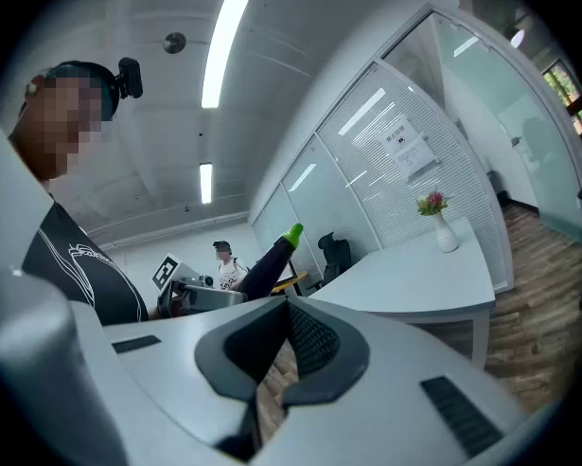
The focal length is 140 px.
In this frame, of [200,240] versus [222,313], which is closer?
[222,313]

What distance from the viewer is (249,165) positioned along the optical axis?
3.463 meters

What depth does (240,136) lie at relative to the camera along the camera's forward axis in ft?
8.617

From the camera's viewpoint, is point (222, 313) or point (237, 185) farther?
point (237, 185)

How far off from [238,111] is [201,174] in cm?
139.0

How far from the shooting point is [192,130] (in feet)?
6.694

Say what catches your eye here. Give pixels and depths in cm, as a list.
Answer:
- office chair (331, 254): 187.5 cm

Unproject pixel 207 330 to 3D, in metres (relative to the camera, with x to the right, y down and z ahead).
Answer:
(-0.044, 0.052, 0.062)

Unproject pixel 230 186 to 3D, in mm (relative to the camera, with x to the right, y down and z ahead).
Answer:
(-1756, -1350, 3853)

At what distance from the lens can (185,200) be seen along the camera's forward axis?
3517 millimetres

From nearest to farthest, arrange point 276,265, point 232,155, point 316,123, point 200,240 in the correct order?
1. point 276,265
2. point 316,123
3. point 232,155
4. point 200,240

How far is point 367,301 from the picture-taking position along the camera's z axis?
0.592m

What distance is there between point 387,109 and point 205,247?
4706 millimetres

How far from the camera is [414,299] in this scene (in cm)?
39.8

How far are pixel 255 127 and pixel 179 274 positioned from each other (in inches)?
130.76

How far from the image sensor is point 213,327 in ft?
0.215

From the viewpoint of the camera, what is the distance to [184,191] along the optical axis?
325.4 cm

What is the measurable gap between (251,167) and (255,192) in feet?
2.237
